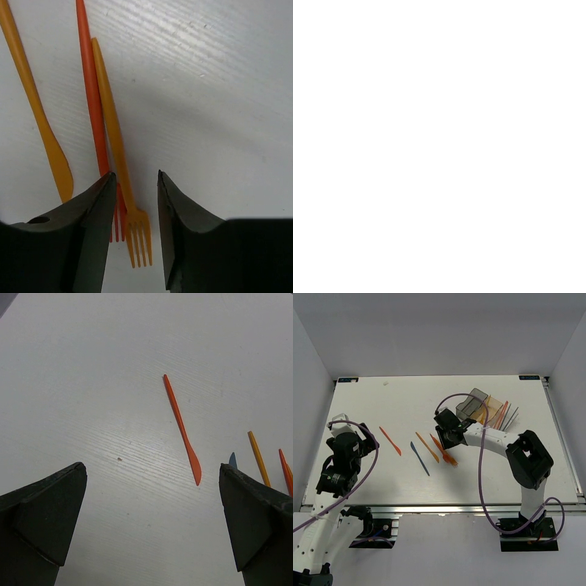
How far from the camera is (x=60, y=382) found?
1.213ft

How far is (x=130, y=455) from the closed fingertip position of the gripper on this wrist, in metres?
0.213

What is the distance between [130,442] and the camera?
0.365 meters

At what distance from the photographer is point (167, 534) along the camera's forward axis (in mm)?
341

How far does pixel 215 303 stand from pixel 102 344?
0.246 m

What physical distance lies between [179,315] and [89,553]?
1.386ft

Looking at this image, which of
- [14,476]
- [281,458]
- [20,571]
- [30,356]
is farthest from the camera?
[281,458]

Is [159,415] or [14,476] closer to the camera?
[14,476]

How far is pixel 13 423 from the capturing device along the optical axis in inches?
13.53

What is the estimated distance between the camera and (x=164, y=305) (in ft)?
1.444

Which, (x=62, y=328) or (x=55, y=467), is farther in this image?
(x=62, y=328)

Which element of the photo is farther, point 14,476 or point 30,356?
point 30,356

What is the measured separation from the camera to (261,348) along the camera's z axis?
457 mm

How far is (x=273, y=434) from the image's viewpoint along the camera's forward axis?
0.414 meters

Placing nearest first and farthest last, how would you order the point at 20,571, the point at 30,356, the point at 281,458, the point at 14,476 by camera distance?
the point at 20,571 < the point at 14,476 < the point at 30,356 < the point at 281,458

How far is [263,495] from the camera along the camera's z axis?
0.088m

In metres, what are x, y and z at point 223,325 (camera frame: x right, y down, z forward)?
(0.149, -0.220, 0.454)

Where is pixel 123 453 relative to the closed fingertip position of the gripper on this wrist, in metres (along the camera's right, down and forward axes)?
(-0.037, 0.003, 0.210)

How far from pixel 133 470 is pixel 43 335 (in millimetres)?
255

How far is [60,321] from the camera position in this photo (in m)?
0.395

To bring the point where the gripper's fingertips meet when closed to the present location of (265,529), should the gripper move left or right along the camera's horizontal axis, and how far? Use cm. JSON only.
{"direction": "right", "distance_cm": 3.8}

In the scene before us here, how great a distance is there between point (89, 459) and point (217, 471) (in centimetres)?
19.9

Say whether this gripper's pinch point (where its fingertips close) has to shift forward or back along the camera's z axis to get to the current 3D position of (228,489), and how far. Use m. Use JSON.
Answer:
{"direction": "back", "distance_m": 0.023}

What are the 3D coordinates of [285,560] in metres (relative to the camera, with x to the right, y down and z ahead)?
(0.041, 0.036, 0.068)

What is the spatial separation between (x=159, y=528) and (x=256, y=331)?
1.375 ft

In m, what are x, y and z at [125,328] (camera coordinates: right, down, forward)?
(-0.036, -0.190, 0.413)

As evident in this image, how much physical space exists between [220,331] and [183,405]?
176 millimetres
